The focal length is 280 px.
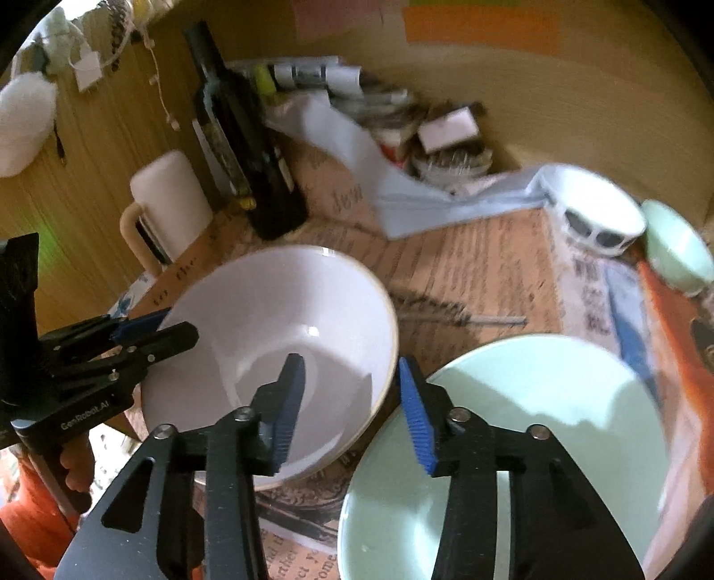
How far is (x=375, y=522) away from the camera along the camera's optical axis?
9.4cm

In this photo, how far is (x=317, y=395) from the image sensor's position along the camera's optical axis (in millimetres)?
165

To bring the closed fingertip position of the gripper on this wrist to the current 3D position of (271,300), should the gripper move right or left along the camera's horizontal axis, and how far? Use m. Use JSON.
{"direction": "left", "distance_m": 0.057}

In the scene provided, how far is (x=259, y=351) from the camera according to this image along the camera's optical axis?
0.634 feet

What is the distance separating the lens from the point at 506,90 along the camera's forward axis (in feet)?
0.785

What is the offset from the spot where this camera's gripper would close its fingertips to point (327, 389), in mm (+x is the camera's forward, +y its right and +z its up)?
(37, -14, -22)

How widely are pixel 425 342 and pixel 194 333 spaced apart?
0.511 ft

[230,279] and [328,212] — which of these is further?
[328,212]

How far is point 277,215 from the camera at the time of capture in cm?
30.5

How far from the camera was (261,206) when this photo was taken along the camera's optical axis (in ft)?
0.961

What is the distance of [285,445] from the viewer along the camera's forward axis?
77 mm

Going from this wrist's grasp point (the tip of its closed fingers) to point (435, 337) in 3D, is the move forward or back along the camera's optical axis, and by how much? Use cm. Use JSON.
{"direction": "forward", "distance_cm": 5.6}

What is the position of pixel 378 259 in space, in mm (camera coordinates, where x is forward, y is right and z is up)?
(255, 28, 34)

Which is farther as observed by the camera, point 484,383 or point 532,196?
point 532,196

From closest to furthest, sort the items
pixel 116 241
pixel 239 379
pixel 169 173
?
1. pixel 239 379
2. pixel 169 173
3. pixel 116 241

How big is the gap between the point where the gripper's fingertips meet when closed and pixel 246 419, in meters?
0.063

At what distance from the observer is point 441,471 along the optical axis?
0.063 metres

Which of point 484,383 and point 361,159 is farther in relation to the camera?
point 361,159

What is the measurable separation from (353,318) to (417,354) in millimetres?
52

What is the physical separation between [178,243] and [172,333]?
0.193m

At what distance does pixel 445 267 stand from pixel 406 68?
0.299 metres

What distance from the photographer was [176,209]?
0.864 feet

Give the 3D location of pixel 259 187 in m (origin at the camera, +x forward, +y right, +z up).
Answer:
(0.277, -0.098, 0.120)

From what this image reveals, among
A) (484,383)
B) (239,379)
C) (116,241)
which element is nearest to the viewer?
(484,383)

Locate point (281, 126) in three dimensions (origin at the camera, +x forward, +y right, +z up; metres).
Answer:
(0.254, -0.072, 0.186)

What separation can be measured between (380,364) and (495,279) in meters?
0.143

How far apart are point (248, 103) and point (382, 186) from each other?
0.181m
